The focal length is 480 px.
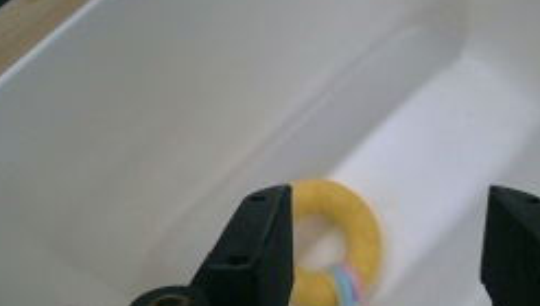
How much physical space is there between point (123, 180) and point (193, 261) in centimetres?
7.1

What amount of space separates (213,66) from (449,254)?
16.2 centimetres

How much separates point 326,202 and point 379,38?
113mm

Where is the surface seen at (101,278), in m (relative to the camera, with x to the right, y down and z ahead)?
(-0.078, 0.059, 0.232)

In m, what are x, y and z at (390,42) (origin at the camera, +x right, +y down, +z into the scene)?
(0.078, -0.071, 0.305)

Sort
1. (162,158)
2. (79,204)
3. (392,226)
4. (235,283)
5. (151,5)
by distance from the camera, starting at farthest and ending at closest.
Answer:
(392,226)
(162,158)
(79,204)
(151,5)
(235,283)

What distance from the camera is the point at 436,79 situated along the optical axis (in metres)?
0.295

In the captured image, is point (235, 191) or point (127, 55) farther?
point (235, 191)

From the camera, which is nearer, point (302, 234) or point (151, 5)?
point (151, 5)

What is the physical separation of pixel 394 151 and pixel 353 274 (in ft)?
0.274

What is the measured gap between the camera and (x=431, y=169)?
0.275 metres

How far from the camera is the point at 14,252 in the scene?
0.560ft

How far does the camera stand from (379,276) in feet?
0.848

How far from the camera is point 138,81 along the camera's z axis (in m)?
0.194

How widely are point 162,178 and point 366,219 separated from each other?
0.362 ft

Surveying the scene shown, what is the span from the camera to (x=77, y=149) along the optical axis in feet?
0.631

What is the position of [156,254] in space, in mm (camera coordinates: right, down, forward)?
(-62, 57, 272)

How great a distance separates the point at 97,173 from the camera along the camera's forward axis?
20.9 cm

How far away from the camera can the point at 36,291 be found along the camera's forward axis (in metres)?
0.166

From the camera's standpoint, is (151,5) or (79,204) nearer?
(151,5)

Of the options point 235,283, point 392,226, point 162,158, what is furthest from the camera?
point 392,226

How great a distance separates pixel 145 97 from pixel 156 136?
0.087 feet

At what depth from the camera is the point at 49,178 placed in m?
0.187
